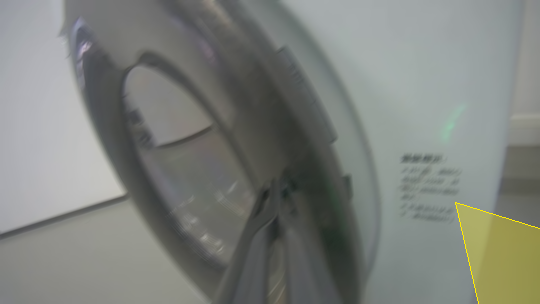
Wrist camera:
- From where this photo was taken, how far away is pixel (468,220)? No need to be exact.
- 122 millimetres
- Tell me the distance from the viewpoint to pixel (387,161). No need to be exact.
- 145 millimetres
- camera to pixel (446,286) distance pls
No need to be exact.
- 151 millimetres
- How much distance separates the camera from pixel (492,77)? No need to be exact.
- 88 millimetres
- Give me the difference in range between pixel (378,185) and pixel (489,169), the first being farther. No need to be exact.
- 53 millimetres
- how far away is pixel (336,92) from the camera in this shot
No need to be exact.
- 149 millimetres
